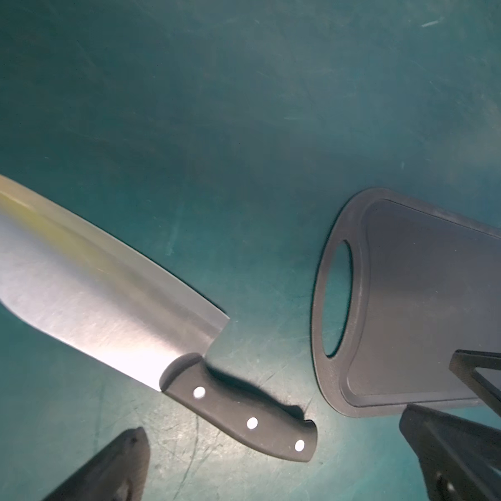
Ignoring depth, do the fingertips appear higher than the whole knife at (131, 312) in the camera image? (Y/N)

N

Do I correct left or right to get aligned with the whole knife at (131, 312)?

left

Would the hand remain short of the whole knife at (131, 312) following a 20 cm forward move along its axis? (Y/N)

N

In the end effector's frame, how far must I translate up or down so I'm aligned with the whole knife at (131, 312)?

down 2.0 cm

